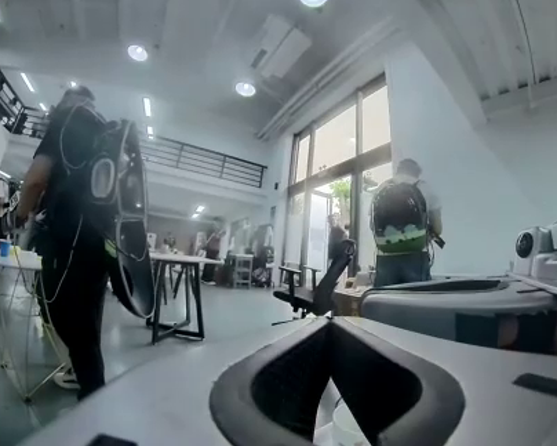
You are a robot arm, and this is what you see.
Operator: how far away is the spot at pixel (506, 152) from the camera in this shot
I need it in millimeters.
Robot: 1223 millimeters
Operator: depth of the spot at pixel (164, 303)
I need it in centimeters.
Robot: 274.1 centimeters
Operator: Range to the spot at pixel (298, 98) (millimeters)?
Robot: 4652 millimeters
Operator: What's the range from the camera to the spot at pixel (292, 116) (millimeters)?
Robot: 5394 millimeters
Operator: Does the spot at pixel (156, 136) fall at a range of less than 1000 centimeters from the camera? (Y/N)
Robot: Y
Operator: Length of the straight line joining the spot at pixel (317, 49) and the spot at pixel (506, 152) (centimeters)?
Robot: 407.5 centimeters
